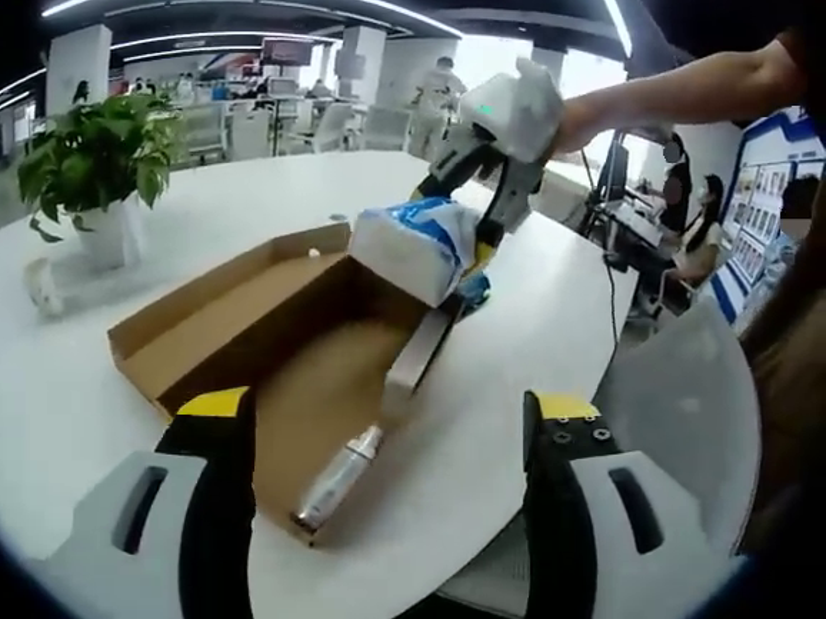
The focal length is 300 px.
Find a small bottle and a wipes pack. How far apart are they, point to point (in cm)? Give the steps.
Small bottle: pixel (332, 485), depth: about 19.4 cm
Wipes pack: pixel (418, 245), depth: about 22.6 cm
Difference in the image plane: about 20.1 cm
Depth difference = 22.6 - 19.4 = 3.2 cm
Distance = sqrt(difference in the image plane^2 + depth difference^2) = sqrt(20.1^2 + 3.2^2) = 20.4 cm
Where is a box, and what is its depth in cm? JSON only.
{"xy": [300, 328], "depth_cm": 32.6}
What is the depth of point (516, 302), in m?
0.492
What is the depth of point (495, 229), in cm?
25.5
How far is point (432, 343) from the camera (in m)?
0.300
